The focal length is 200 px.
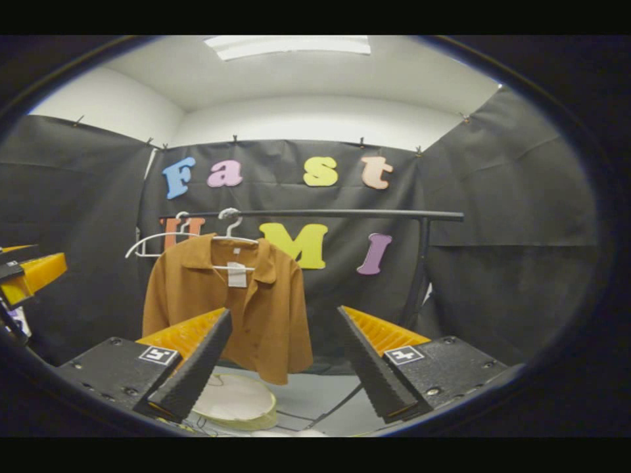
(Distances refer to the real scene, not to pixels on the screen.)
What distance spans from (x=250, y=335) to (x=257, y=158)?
0.983 metres

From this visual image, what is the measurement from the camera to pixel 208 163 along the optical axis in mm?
968

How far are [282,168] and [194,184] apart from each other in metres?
0.523

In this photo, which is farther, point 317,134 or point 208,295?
point 317,134

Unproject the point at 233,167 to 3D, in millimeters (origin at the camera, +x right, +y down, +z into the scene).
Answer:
(-438, -447, 978)

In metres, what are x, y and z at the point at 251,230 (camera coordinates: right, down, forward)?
(-0.332, -0.040, 1.007)

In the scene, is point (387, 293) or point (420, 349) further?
point (387, 293)

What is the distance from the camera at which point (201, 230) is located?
3.134ft

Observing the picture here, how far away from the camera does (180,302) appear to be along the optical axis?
403 mm

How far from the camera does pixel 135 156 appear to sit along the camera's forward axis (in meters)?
0.710

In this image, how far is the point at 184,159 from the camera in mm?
924

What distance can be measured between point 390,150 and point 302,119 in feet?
2.080

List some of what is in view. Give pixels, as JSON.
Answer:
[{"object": "white hanger", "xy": [236, 239]}, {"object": "black rail", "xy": [321, 213]}, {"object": "brown jacket", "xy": [242, 302]}, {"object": "pale round laundry hamper", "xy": [234, 399]}]

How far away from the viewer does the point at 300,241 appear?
99.9 centimetres

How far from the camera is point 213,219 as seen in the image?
96.5cm

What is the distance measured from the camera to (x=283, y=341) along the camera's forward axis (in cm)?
51.4

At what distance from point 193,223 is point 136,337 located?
97.0 cm

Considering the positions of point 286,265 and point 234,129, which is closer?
point 286,265
